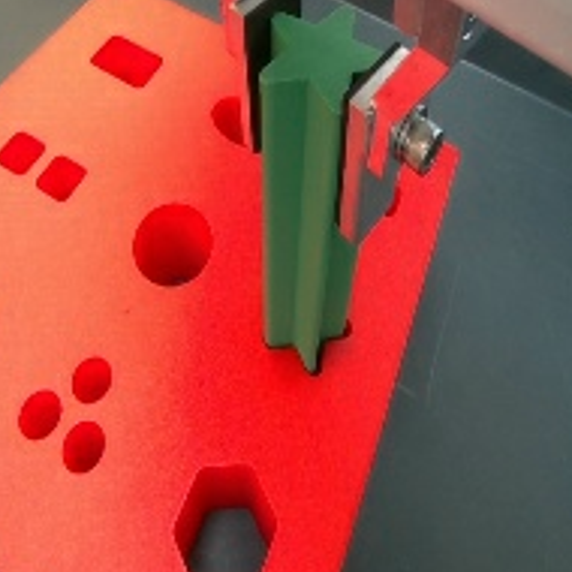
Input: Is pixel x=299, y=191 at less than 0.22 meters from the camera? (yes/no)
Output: yes
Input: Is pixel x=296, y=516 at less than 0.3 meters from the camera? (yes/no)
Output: yes
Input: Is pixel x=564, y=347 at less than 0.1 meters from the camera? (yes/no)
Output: no
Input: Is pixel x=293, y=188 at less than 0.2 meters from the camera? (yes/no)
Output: yes
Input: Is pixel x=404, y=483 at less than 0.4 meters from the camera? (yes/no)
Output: yes
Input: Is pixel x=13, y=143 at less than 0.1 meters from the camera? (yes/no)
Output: no
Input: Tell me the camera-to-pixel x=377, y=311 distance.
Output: ~0.218 meters
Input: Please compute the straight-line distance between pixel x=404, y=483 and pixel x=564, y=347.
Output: ~0.123 meters
